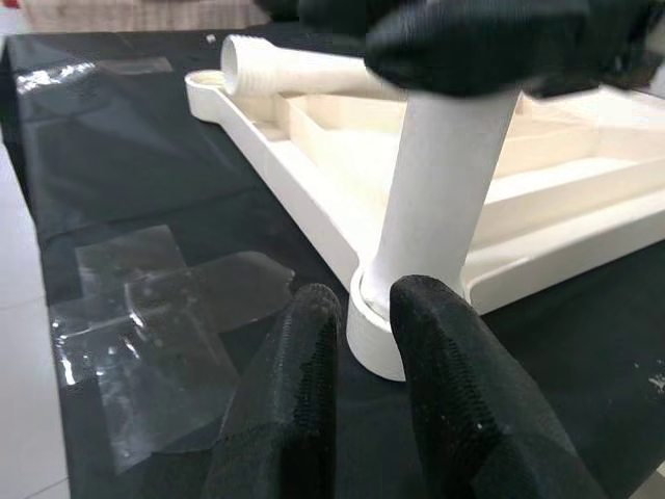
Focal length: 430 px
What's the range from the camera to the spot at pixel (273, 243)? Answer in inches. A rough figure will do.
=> Depth: 10 in.
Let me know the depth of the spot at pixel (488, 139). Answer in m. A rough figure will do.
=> The spot at pixel (488, 139) sits about 0.14 m away.
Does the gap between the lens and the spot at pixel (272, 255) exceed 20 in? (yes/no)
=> No
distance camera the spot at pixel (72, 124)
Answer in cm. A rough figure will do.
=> The camera is 37 cm from the spot at pixel (72, 124).
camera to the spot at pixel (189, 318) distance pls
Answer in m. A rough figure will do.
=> 0.21 m or so.
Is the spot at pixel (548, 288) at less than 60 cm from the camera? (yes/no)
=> Yes
